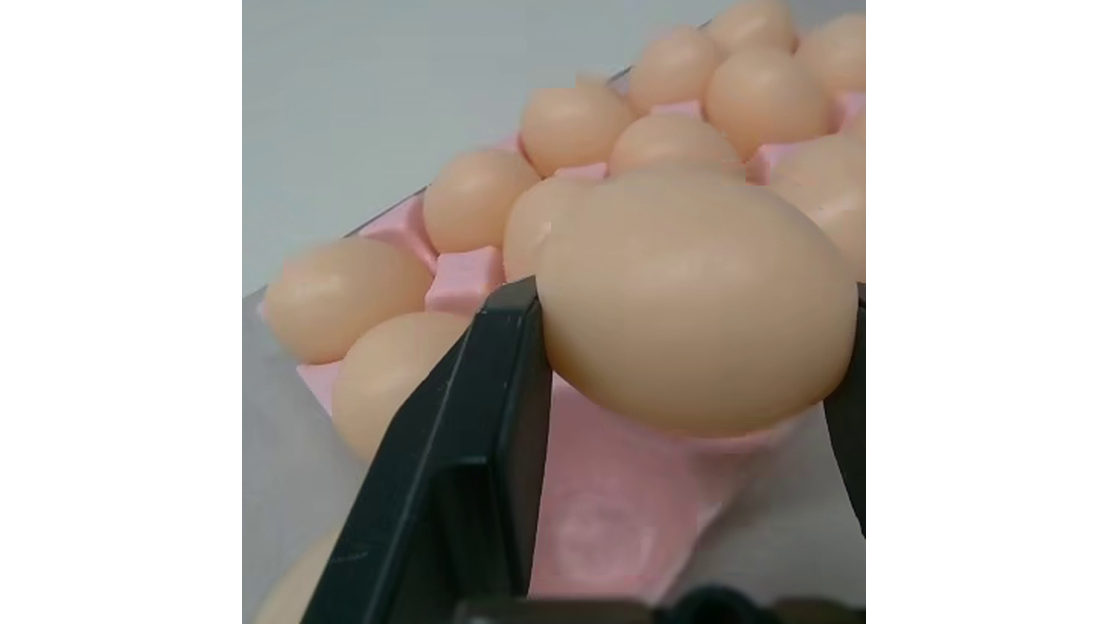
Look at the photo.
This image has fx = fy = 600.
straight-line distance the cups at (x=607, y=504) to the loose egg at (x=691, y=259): 7.8 cm
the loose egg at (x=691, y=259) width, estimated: 4.5 cm
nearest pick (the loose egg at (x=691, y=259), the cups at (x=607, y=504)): the loose egg
